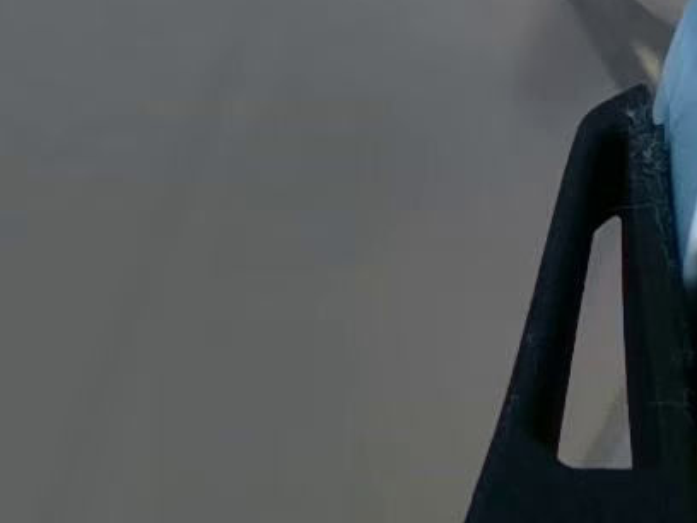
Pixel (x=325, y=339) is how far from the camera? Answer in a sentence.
In camera coordinates, pixel (x=325, y=339) has a depth of 291 millimetres.
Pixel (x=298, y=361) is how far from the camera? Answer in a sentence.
In camera coordinates, pixel (x=298, y=361) has a depth of 280 millimetres.
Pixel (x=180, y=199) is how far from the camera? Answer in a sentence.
In camera coordinates, pixel (x=180, y=199) has a depth of 270 millimetres.
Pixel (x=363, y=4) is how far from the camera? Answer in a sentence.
In camera coordinates, pixel (x=363, y=4) has a depth of 353 millimetres.
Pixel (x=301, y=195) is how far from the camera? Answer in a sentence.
In camera coordinates, pixel (x=301, y=195) has a depth of 303 millimetres.
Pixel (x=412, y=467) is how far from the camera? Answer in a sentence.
In camera coordinates, pixel (x=412, y=467) has a depth of 300 millimetres.
